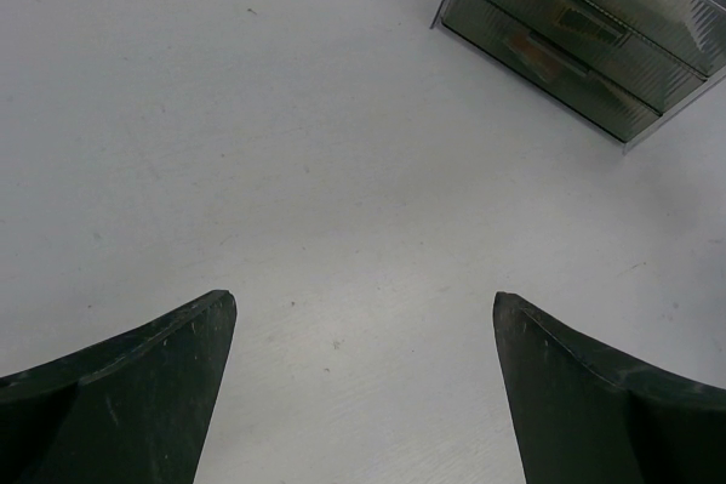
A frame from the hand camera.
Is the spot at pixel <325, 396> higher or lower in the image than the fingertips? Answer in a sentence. In the image, the spot at pixel <325, 396> appears lower than the fingertips.
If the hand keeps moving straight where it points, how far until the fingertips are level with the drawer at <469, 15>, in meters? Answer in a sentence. The along-axis distance from the fingertips to the drawer at <469, 15> works out to 0.402 meters.
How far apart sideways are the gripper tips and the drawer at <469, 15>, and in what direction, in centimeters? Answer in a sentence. Compared with the fingertips, the drawer at <469, 15> sits off to the side by 9.4 centimeters right.
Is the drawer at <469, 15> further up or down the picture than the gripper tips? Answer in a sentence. In the picture, the drawer at <469, 15> appears further up.
